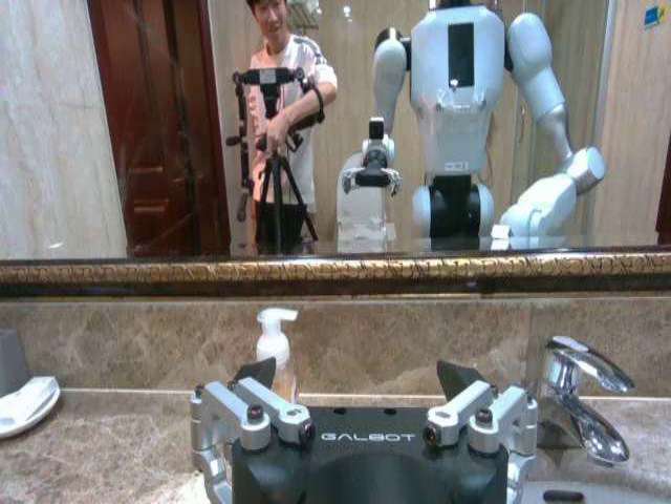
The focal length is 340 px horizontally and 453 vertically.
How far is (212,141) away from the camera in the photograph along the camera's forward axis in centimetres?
162.7

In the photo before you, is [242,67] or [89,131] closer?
[89,131]

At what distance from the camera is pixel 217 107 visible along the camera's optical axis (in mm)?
1608

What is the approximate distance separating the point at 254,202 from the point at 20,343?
3.485 feet

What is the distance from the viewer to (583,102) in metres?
1.925

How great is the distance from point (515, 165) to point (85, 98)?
8.101ft

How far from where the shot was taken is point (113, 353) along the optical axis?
56.3 cm

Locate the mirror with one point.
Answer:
[156,126]

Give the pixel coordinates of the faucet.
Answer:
(597, 432)

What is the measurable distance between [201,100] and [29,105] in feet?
2.816

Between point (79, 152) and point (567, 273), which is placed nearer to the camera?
point (567, 273)

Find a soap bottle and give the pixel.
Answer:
(275, 350)

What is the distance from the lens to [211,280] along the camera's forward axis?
1.792ft

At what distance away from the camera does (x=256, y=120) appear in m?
1.435

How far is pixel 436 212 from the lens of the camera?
106.1cm

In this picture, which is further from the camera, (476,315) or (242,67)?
(242,67)

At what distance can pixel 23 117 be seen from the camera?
0.773 metres

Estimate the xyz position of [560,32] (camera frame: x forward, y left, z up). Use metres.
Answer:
(2.106, -1.417, 1.076)

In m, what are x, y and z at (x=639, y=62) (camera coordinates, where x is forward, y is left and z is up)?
(1.563, -1.420, 0.693)

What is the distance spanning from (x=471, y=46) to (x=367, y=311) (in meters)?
0.733
